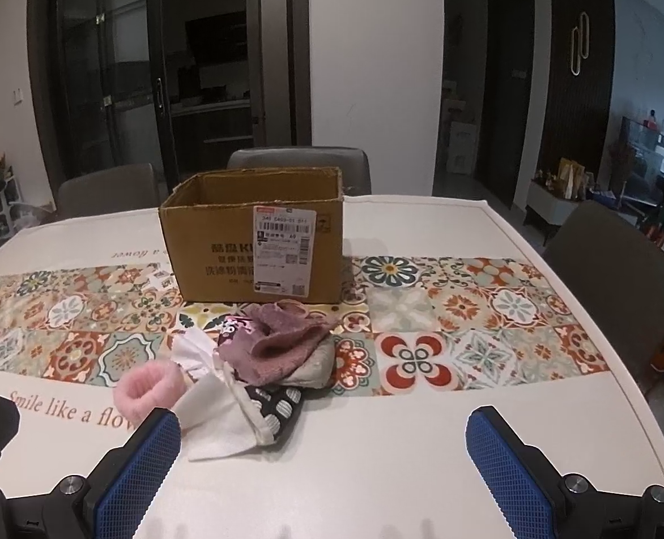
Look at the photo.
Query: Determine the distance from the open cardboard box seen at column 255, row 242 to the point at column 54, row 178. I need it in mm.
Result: 1949 mm
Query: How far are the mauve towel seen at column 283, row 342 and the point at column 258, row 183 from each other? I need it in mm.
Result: Roughly 287 mm in a straight line.
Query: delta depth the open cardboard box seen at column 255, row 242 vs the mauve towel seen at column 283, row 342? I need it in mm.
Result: The gap is 88 mm.
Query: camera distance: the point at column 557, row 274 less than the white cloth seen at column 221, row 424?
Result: No
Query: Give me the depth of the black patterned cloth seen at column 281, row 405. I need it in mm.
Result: 296 mm.
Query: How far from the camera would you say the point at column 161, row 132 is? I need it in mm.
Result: Maybe 1528 mm.
